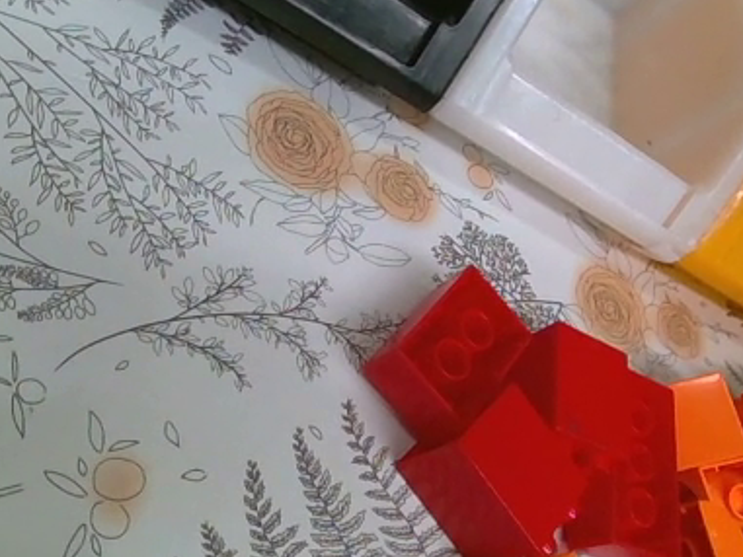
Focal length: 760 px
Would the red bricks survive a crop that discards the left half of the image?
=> yes
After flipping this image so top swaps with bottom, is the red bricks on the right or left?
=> right
